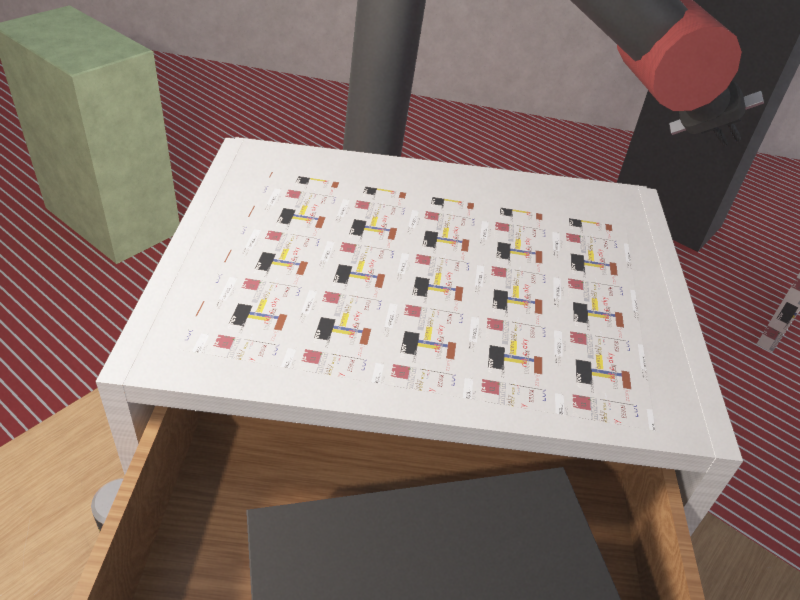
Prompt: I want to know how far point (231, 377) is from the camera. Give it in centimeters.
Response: I'd estimate 43.4 cm.

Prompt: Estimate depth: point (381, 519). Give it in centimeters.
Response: The camera is 39.9 cm from point (381, 519).

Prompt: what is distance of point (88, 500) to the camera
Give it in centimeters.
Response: Point (88, 500) sits about 84.5 cm away.

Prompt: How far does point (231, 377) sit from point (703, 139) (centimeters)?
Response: The distance is about 259.9 cm.

